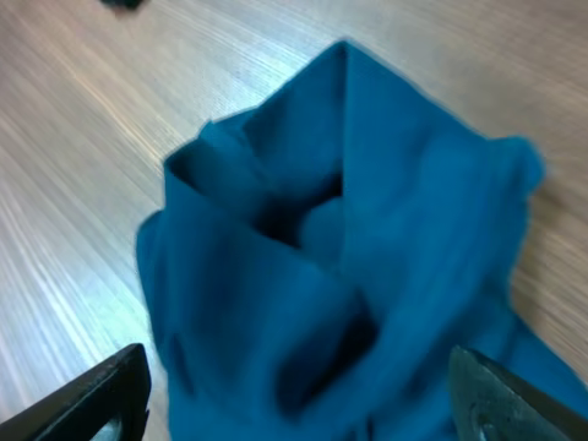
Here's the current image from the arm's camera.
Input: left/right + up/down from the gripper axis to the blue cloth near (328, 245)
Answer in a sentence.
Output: In the end effector's frame, pointing the fingers straight at the blue cloth near (328, 245) calls for a shift of 0.4in right and 1.1in down.
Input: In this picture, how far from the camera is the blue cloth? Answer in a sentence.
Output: The blue cloth is at a depth of 8.2in.
